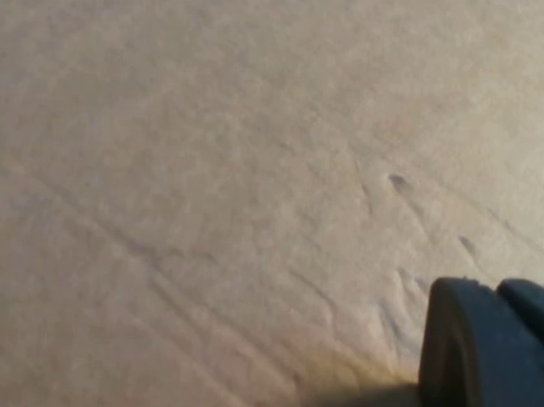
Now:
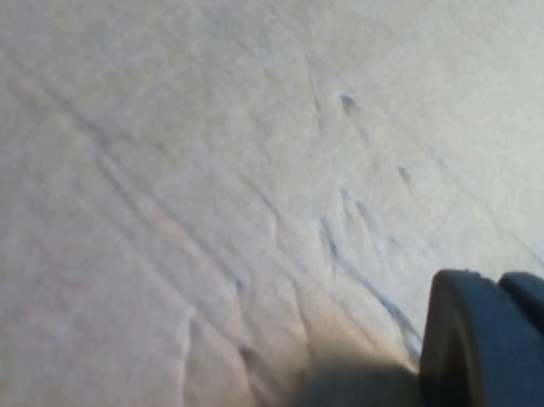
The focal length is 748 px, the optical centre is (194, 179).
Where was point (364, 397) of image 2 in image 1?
out of view
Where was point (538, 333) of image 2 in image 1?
on the gripper
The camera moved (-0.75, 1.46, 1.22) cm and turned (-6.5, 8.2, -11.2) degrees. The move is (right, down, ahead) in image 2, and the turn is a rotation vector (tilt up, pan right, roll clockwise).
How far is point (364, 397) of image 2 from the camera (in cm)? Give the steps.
Same point in image 1: out of view, so can't triangulate
Estimated depth ≈ 11.3 cm
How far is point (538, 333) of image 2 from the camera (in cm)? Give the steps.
Same point in image 1: it moves with the camera, so can't triangulate
Estimated depth ≈ 9.8 cm
